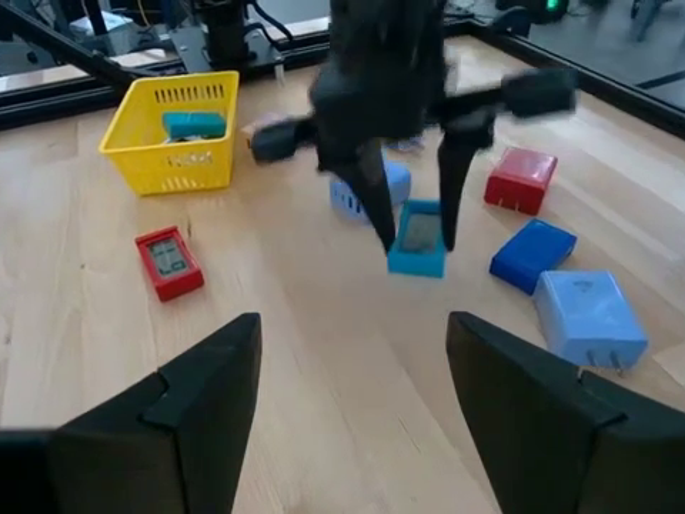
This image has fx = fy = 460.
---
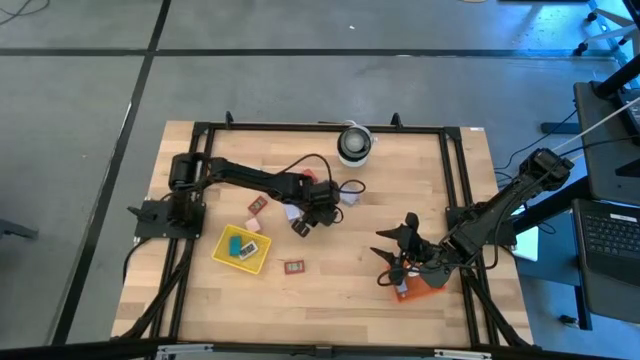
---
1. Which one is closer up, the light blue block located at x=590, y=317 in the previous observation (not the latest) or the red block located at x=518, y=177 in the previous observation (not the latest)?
light blue block
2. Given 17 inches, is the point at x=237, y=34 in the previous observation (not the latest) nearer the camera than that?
No.
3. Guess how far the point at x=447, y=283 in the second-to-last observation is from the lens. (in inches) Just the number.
13.4
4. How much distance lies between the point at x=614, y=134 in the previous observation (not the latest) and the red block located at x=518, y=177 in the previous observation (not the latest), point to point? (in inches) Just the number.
6.9
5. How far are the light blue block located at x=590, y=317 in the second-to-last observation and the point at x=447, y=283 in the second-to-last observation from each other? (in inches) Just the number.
3.7
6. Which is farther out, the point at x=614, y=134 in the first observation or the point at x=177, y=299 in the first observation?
point at x=614, y=134 in the first observation
